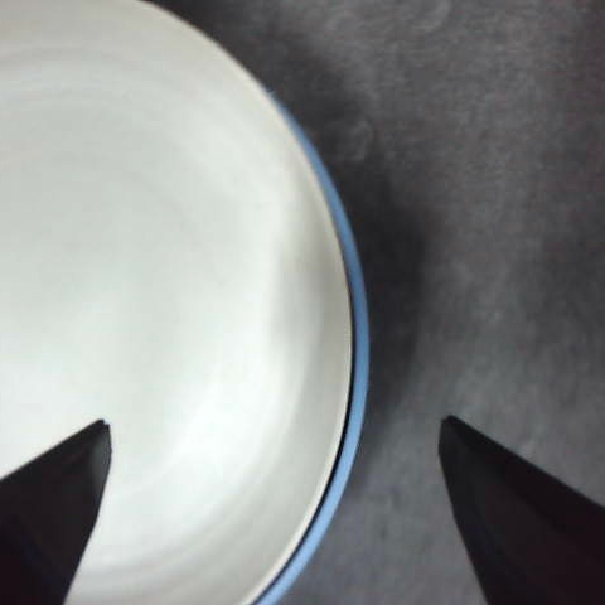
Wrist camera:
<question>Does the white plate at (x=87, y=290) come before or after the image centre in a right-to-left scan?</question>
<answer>after</answer>
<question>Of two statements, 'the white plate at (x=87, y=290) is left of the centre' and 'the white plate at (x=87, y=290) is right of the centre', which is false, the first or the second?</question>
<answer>the second</answer>
